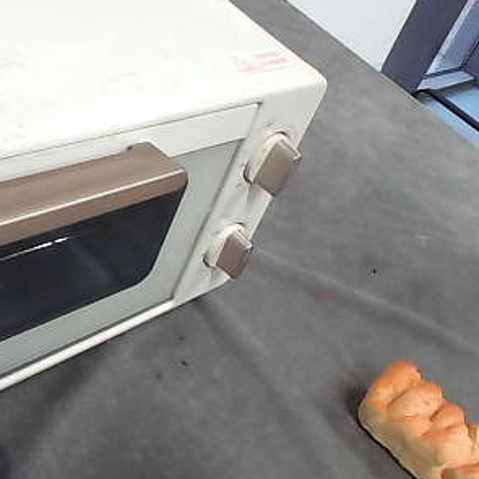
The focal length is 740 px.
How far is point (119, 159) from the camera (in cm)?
32.7
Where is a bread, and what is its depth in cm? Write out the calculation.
Pixel: (427, 431)
Edges: (401, 465), (457, 405)
Apparent size = √((457 − 401)² + (465 − 405)²) = 82 px
True size ≈ 5.9 cm
Depth = focal length × true size / apparent size = 740 × 5.9 / 82 = 53.2 cm
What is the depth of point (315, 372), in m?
0.564
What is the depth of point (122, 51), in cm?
37.0
